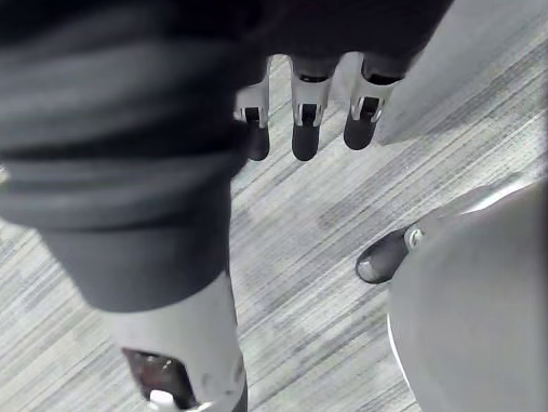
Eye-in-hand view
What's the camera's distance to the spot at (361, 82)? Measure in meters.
0.146 meters.
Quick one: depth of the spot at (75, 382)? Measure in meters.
Around 0.683 meters.
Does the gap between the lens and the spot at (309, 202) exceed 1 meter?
no
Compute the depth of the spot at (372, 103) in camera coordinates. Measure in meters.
It's roughly 0.160 meters from the lens.
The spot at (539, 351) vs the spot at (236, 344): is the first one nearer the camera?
no
